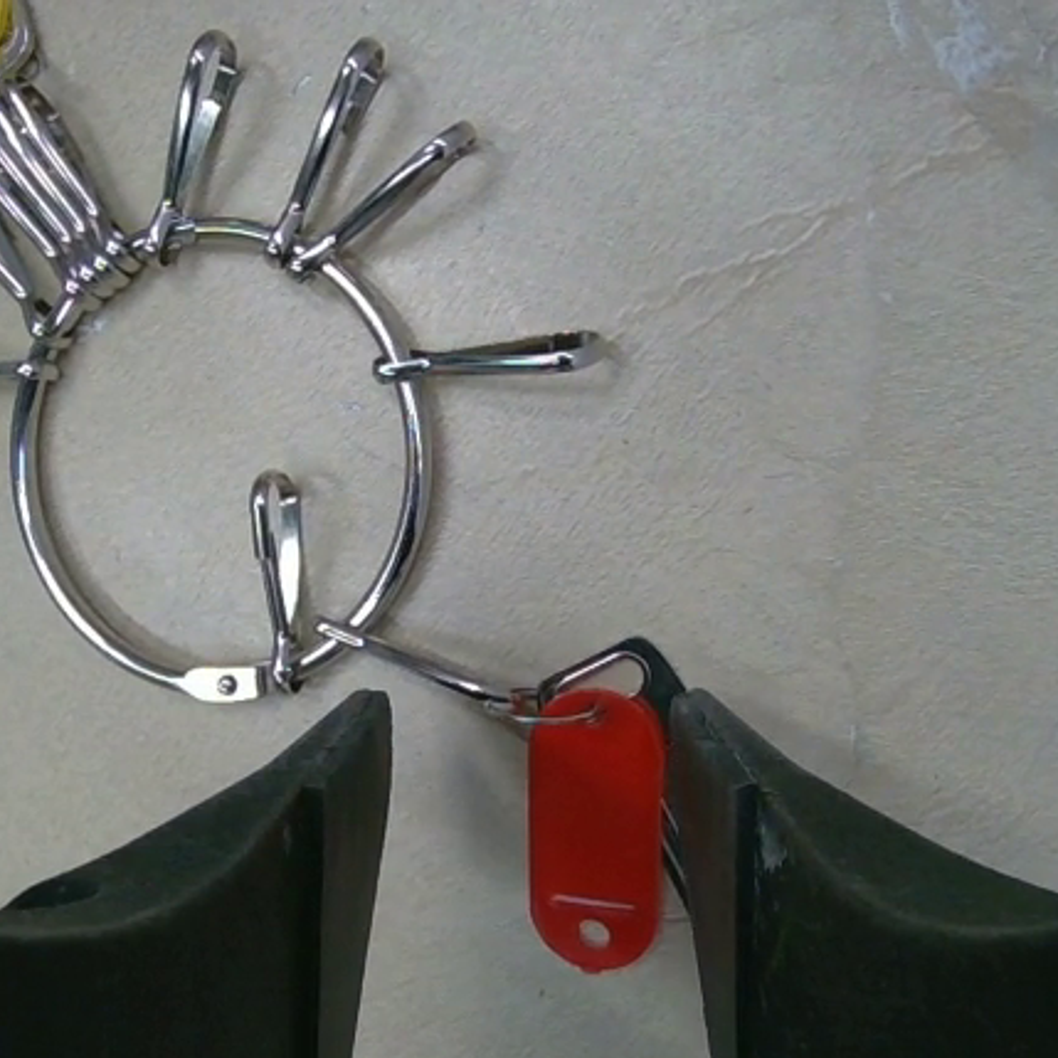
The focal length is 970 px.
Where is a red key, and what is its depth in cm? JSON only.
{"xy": [595, 775], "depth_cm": 15.7}
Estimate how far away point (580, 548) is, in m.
0.160
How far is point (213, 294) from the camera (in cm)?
17.2
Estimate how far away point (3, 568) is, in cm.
18.9
